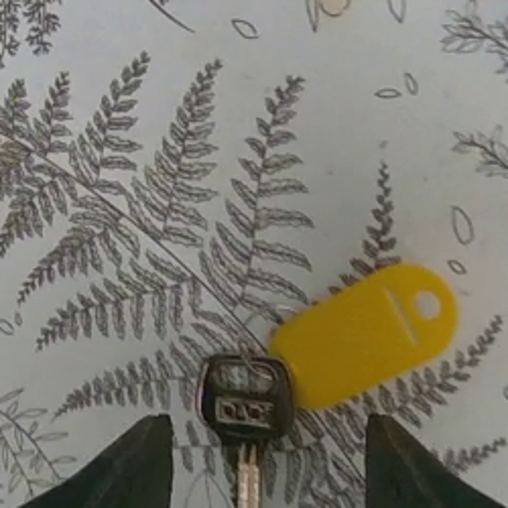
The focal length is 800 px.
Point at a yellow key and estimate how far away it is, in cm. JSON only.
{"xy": [391, 322], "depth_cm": 17.2}
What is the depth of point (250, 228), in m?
0.19
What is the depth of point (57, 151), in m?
0.20
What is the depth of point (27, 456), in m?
0.21
